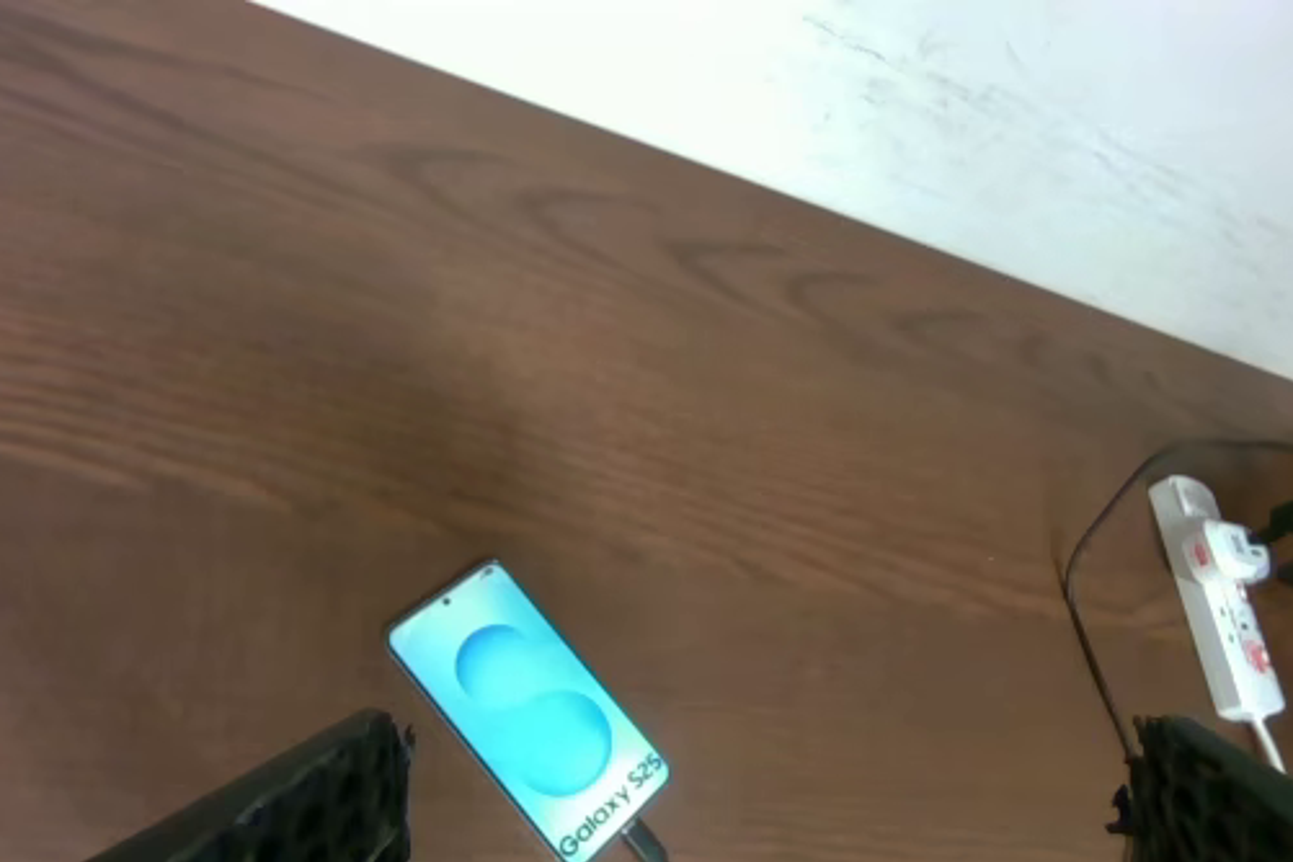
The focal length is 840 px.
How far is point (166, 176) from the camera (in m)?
0.454
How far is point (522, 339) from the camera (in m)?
0.513
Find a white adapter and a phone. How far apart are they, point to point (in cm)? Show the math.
White adapter: pixel (1216, 563), depth ≈ 66.0 cm
Phone: pixel (551, 736), depth ≈ 40.5 cm
Difference in the image plane ≈ 46.3 cm
Depth difference = 66.0 − 40.5 = 25.5 cm
Straight-line distance = √(difference in the image plane² + depth difference²) = √(46.3² + 25.5²) = 52.9 cm
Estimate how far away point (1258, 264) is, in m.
0.805
